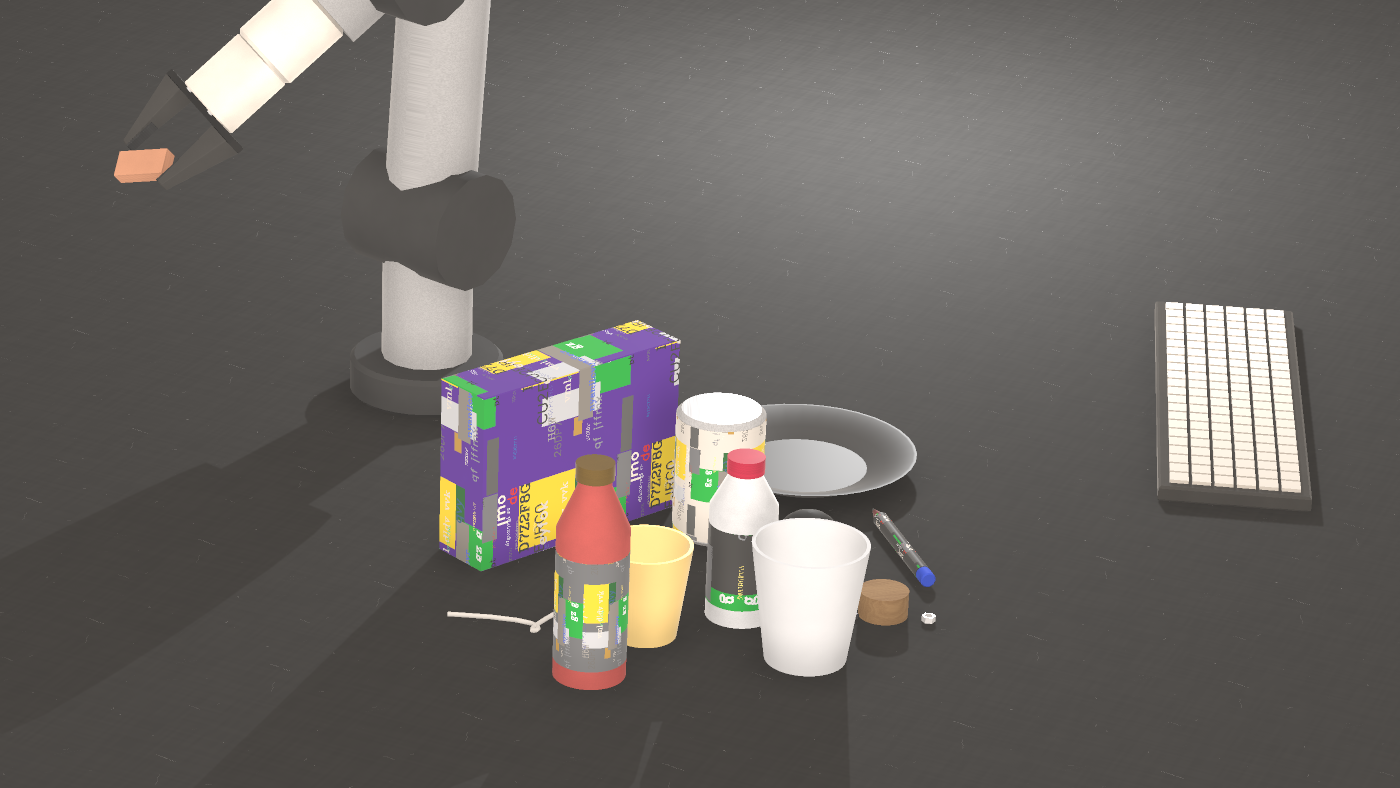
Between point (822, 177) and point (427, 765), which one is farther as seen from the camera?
point (822, 177)

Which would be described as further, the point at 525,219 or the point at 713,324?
the point at 525,219

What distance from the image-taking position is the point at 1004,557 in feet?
10.57

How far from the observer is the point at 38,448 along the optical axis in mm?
3345

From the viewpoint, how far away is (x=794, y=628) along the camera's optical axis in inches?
117.68

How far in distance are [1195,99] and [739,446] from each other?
1314 mm

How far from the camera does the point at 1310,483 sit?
3.38 m

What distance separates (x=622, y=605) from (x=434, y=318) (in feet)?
1.80

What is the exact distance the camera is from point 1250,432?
343.7cm

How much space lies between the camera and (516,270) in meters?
3.77

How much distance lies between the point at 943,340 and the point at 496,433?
0.67m

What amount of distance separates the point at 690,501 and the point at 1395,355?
2.658 feet

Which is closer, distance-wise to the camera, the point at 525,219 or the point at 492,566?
the point at 492,566

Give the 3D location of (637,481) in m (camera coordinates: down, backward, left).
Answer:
(0.073, -3.247, 0.052)

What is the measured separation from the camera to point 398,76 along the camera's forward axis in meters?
3.37

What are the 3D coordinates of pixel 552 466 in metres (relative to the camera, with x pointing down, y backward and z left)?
(0.059, -3.173, 0.120)

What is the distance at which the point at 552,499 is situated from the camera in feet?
10.45
